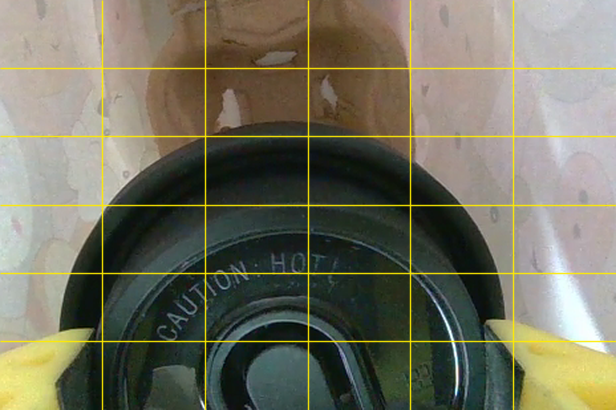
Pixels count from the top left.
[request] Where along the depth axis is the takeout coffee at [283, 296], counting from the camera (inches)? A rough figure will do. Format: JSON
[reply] {"result_in": 3}
